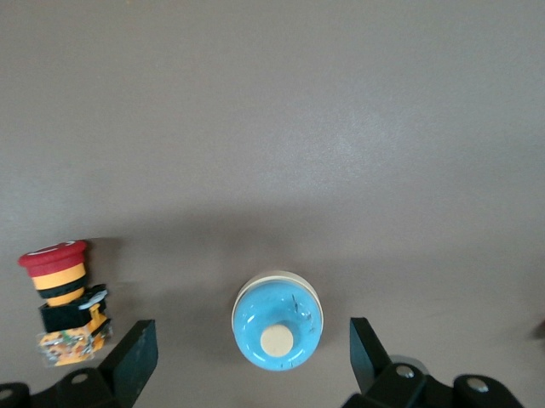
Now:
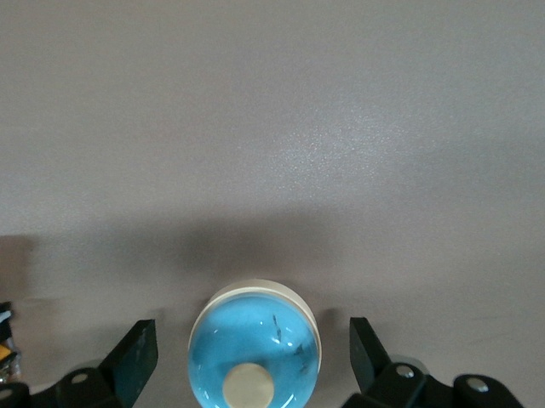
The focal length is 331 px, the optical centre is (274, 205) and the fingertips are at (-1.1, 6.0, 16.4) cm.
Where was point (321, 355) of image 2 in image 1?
[323, 321]
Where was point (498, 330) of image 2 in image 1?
[446, 308]
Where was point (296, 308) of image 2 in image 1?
[306, 290]
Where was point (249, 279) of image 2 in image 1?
[272, 270]
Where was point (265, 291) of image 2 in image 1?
[284, 278]
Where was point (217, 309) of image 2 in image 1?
[252, 291]
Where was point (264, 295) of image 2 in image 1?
[284, 281]
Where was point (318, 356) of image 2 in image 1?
[321, 322]
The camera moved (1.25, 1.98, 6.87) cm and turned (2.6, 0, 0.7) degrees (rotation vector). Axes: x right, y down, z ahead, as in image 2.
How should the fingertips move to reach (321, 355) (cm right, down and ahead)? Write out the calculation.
In image 1: (323, 321)
Lens distortion: small, but the shift is too small to rely on once the turn is undone
Estimated depth ≈ 16.2 cm
Right of the camera = (x - centre x) * depth / focal length = (321 - 274) * 16.2 / 331 = 2.3 cm
Down from the camera = (y - centre y) * depth / focal length = (355 - 205) * 16.2 / 331 = 7.3 cm
Offset = (right, down, depth) - fingertips = (2.3, 7.3, 16.2) - (-1.1, 6.0, 16.4) = (3.4, 1.3, -0.2) cm
Between the fingers? maybe
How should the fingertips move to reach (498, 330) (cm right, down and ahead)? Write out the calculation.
In image 1: (446, 308)
Lens distortion: small
With the camera's turn undone = (446, 308) rotated by (-2.6, 0, -0.7) degrees = (450, 323)
Shift in x = 450 - 498 = -48 px
Pixels from centre = 450 - 274 = 176 px
Depth = (focal length * move right - pixels from centre * move ahead) / shift = (331 * 1.25 - 176 * 6.87) / (-48) = (413.75 - 1209.12) / (-48) = -795.37 / (-48) = 16.6 cm
Right of the camera ≈ 11.4 cm
Down from the camera ≈ 6.4 cm
Offset = (right, down, depth) - fingertips = (11.4, 6.4, 16.6) - (-1.1, 6.0, 16.4) = (12.5, 0.4, 0.2) cm
Between the fingers? no
